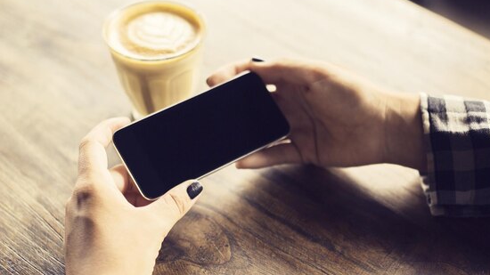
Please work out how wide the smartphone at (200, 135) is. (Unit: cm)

I'd put it at 6.1 cm.

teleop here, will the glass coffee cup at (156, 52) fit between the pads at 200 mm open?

Yep.

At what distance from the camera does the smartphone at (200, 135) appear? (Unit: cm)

Somewhere near 67.4 cm.

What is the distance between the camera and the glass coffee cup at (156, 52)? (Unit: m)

About 0.694 m.

